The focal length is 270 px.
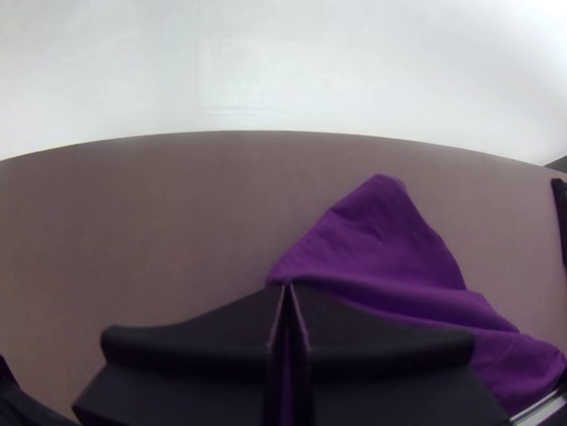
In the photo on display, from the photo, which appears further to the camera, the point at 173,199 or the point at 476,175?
the point at 476,175

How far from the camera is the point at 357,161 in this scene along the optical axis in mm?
228

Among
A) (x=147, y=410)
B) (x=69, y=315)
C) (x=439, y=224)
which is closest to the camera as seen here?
(x=147, y=410)

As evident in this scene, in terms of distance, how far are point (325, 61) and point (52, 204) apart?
1.024ft

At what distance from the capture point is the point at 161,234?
0.570 feet

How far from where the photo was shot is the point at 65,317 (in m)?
0.139

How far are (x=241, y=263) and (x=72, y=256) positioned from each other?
0.129 metres

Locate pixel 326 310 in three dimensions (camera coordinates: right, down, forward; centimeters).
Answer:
(1.1, 2.5, 6.7)

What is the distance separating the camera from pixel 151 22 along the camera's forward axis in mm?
191

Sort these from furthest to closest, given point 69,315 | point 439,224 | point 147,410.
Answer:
point 439,224 > point 69,315 > point 147,410

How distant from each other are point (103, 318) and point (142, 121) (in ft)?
0.916

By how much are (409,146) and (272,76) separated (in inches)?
6.95

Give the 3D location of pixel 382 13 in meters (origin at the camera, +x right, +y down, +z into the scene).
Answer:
(0.102, -0.208, 0.213)

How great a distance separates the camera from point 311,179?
0.212m

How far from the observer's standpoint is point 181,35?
0.215m

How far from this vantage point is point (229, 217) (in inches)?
7.42

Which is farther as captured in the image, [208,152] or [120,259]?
[208,152]

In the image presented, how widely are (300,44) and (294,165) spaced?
15.0 centimetres

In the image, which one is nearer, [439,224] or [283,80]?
[439,224]

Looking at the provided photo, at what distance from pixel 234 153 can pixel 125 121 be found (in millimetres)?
233

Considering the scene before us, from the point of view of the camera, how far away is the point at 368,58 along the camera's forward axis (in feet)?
0.909

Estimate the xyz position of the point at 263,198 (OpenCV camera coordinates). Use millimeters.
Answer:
(-15, -11, 198)

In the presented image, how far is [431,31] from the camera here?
0.751 feet
